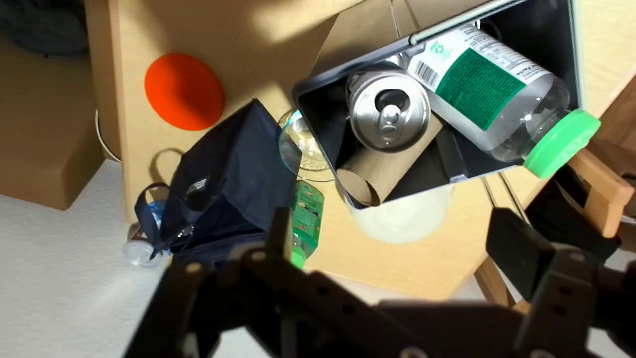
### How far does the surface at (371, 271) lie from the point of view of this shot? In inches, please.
around 38.3 inches

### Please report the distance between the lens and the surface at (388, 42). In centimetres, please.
around 30.8 centimetres

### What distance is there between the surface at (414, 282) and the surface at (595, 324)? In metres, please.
around 0.917 metres

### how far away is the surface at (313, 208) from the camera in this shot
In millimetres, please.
around 757 millimetres

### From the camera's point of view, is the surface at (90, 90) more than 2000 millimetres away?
no

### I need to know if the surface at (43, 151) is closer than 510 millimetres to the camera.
no

